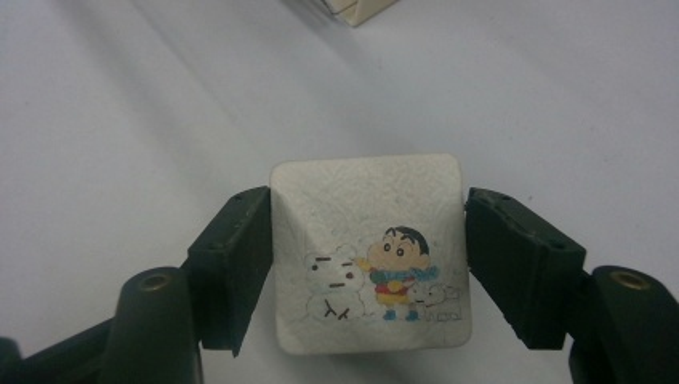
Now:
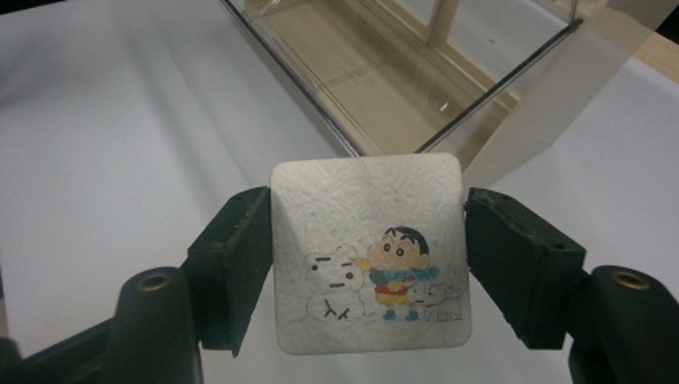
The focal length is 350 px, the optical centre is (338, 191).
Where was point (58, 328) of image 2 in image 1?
out of view
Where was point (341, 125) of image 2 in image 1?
out of view
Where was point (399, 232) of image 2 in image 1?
moved
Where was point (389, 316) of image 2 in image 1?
moved
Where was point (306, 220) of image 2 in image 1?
moved
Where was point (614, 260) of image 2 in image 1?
[571, 42]
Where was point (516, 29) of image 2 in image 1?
out of view
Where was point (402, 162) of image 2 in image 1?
moved
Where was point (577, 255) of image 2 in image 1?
on the gripper
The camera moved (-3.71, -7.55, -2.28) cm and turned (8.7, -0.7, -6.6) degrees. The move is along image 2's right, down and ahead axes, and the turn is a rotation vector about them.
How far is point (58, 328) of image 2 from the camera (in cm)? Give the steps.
Same point in image 1: out of view, so can't triangulate
Depth by eye ≈ 17.8 cm
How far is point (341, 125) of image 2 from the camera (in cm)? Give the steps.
Same point in image 1: out of view, so can't triangulate
Depth by eye ≈ 25.1 cm
